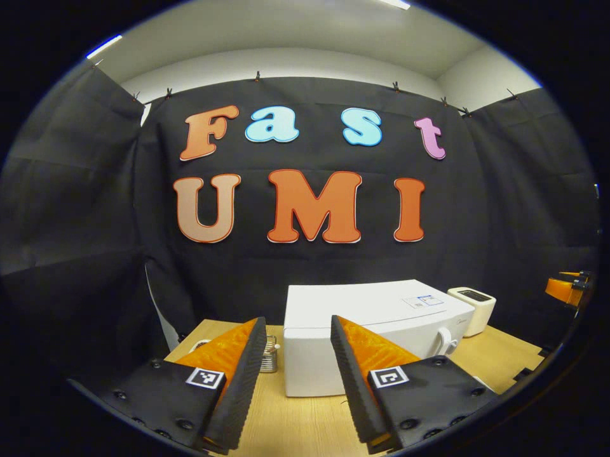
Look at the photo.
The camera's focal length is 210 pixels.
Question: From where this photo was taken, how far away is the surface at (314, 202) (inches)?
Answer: 31.3 inches or so.

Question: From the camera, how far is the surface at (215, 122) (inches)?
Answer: Its depth is about 30.4 inches.

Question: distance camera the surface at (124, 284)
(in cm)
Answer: Its depth is about 57.9 centimeters.

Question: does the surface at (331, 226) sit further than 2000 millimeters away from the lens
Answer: No

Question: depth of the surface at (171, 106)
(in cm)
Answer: The depth is 74.7 centimeters.

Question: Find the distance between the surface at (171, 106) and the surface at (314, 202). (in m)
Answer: Around 1.011 meters, point to point.

